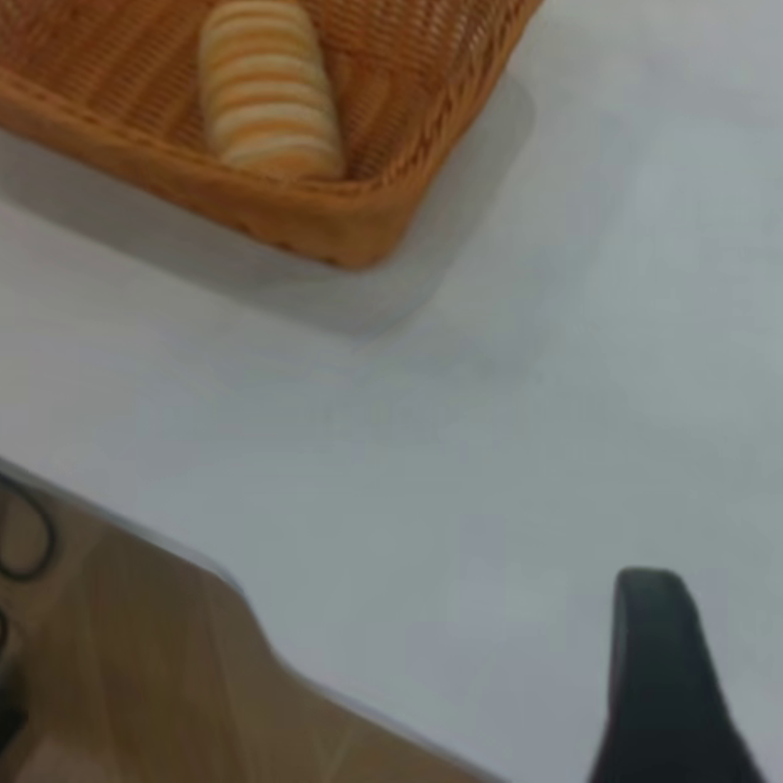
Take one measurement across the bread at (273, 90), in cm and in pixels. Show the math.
True size: about 6.3 cm
Edge pixels: (201, 101), (327, 82)
Apparent size = sqrt((327 - 201)^2 + (101 - 82)^2) = 127 px
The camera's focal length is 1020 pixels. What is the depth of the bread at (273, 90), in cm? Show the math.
Depth = focal length * true size / apparent size = 1020 * 6.3 / 127 = 50.6 cm
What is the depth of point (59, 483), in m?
0.448
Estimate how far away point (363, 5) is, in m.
0.564
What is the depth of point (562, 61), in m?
0.595
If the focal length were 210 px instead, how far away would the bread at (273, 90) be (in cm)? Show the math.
Depth = focal length * true size / apparent size = 210 * 6.3 / 127 = 10.4 cm
